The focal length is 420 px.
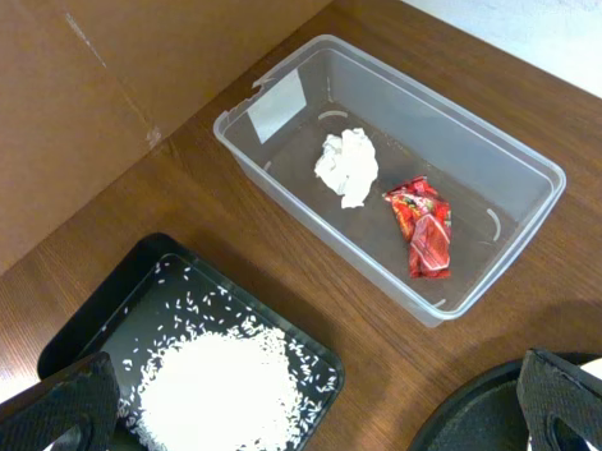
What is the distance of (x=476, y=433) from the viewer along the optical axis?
370 millimetres

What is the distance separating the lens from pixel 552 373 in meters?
0.080

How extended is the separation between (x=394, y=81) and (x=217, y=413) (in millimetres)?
394

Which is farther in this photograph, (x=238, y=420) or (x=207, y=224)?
(x=207, y=224)

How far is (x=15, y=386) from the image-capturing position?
0.460 meters

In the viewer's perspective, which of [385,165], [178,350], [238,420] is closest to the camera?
[238,420]

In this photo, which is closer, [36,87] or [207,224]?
[36,87]

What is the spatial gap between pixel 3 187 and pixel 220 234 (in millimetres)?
232

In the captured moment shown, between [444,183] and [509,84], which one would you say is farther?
[509,84]

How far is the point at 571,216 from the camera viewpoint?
0.451 m

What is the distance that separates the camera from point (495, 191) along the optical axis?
0.450 metres

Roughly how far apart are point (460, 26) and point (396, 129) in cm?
23.1

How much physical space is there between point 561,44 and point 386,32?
238mm

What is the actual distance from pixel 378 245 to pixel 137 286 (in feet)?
0.915

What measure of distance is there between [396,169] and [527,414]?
437 millimetres

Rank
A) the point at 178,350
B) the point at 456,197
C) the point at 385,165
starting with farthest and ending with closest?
1. the point at 385,165
2. the point at 456,197
3. the point at 178,350

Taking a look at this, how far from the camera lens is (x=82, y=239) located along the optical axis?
529 millimetres

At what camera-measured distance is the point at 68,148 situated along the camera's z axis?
0.485 metres

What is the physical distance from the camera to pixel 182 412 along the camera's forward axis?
0.419m

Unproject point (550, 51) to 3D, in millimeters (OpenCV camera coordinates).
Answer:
(328, -229, 524)

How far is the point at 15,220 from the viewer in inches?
19.40

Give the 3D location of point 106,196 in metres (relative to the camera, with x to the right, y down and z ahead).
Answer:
(-0.252, -0.038, 0.554)

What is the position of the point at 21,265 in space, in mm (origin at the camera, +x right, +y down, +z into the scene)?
(-344, 49, 527)
